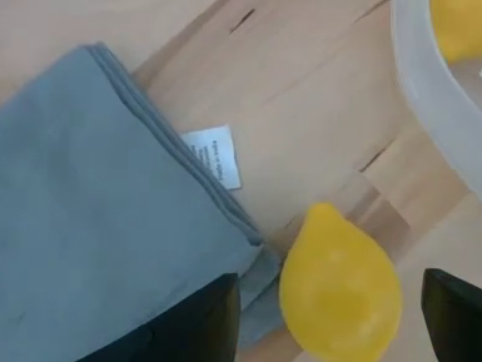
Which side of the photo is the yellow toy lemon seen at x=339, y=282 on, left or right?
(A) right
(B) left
A
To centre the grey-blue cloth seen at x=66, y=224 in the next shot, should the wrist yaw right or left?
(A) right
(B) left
B
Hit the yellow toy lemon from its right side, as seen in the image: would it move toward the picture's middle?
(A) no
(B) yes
B
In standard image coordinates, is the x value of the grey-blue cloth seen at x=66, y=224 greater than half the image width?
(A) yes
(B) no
B
